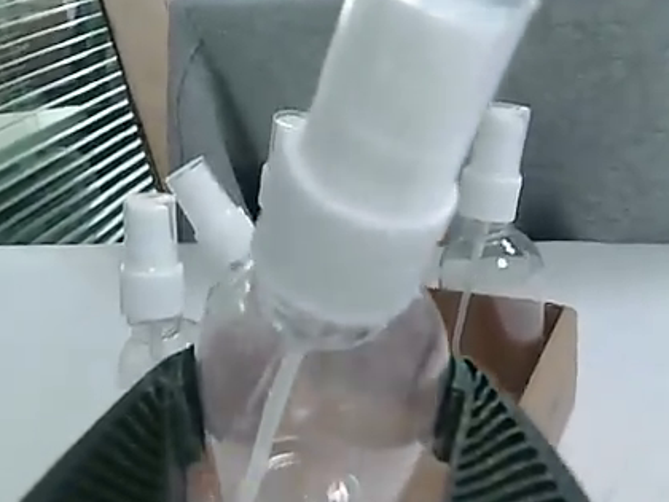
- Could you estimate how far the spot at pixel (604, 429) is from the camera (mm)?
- 328 mm
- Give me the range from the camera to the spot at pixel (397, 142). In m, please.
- 0.086 m
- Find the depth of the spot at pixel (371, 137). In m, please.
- 0.086 m
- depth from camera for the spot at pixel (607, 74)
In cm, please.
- 41.3 cm
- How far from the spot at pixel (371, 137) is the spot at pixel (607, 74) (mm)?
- 370 mm
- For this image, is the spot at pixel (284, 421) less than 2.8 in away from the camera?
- no
